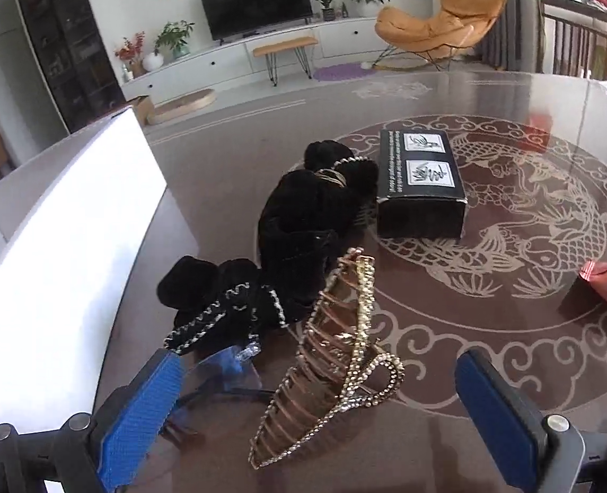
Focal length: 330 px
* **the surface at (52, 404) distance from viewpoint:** 12.7 cm.
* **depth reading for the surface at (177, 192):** 32.6 cm.
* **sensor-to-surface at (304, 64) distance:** 234.5 cm.
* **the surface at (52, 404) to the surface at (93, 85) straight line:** 335.2 cm.
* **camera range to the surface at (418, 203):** 19.0 cm.
